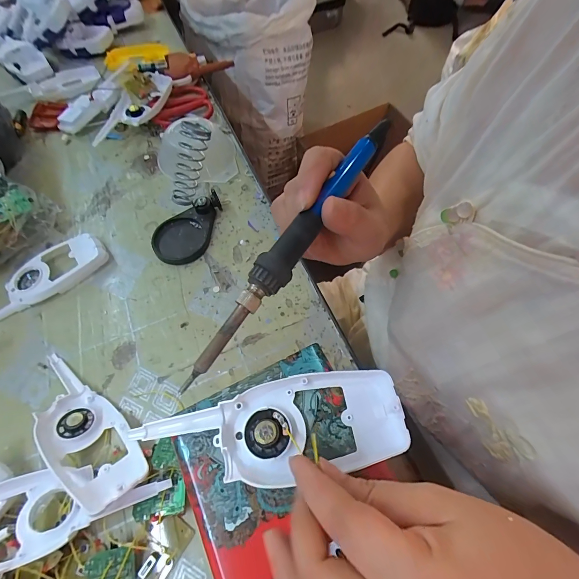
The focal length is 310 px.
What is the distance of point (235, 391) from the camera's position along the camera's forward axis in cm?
21.6

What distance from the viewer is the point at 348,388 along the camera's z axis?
0.210 metres

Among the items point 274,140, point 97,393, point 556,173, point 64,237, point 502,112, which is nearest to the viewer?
point 556,173

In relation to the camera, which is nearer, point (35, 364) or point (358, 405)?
point (358, 405)

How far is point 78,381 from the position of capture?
308mm

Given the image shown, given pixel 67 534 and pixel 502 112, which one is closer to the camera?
pixel 502 112

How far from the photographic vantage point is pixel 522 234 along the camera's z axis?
18.9 centimetres

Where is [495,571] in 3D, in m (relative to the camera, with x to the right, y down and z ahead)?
(0.075, 0.103, 0.114)

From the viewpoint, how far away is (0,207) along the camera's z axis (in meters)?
0.371

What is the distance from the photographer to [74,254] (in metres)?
0.365

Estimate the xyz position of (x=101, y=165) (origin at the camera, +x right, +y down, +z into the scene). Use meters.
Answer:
(-0.276, -0.181, 0.460)

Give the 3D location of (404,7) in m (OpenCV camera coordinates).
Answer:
(0.709, -1.736, 1.937)

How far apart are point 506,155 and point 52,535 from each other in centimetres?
41.3

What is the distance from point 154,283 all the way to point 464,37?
1.928 meters

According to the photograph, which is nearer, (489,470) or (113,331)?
(489,470)

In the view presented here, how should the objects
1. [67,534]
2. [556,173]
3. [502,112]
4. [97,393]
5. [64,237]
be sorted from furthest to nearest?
[64,237], [97,393], [67,534], [502,112], [556,173]

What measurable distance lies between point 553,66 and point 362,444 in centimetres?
24.7

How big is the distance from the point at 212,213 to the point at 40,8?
23.32 inches

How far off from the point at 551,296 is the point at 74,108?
2.112 ft

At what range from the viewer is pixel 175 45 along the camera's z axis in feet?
2.649

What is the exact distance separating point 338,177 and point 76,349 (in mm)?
315

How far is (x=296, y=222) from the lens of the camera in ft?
0.598

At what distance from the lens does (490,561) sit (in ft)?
0.380
